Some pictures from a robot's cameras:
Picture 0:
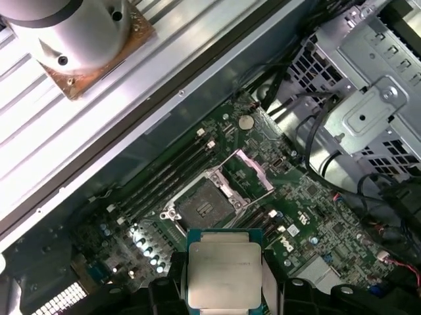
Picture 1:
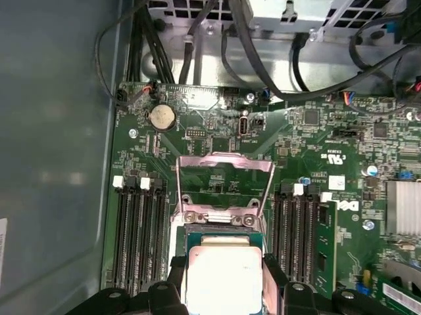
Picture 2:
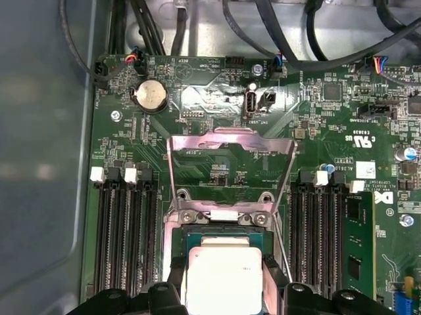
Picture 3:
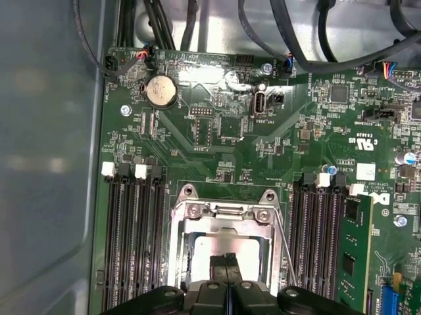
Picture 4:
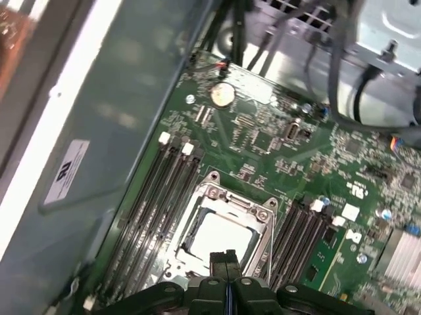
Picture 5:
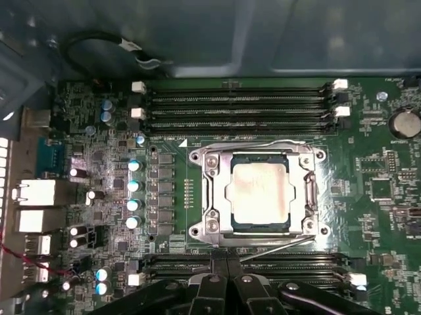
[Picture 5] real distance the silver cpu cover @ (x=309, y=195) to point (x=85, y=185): 166 mm.
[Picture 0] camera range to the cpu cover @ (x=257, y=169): 338 mm.
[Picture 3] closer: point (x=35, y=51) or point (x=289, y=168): Point (x=35, y=51).
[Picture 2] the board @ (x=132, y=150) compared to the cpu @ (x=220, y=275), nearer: The cpu.
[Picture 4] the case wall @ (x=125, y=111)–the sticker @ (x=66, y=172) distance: 52 mm.
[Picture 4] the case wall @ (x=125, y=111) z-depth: 151 mm.
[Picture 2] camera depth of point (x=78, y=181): 164 mm.
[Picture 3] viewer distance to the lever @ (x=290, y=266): 177 mm.
